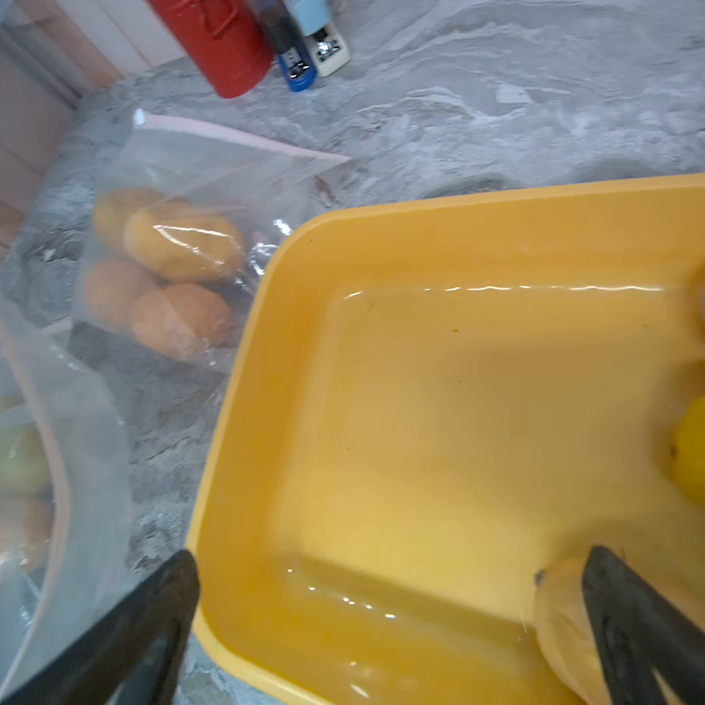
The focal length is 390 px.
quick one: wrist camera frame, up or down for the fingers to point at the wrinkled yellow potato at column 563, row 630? Down.
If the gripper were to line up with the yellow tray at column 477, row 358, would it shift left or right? Should be right.
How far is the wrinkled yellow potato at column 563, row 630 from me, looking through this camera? Close to 170 mm.
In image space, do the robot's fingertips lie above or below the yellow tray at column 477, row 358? In the photo, the robot's fingertips are below the yellow tray at column 477, row 358.
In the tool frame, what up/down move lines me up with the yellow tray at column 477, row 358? Go 40 mm down.
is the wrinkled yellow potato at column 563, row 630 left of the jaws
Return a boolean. false
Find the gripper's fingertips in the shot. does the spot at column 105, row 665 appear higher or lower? In the shot, the spot at column 105, row 665 appears lower than the gripper's fingertips.
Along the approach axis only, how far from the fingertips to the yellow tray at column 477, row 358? I'd say 180 mm.
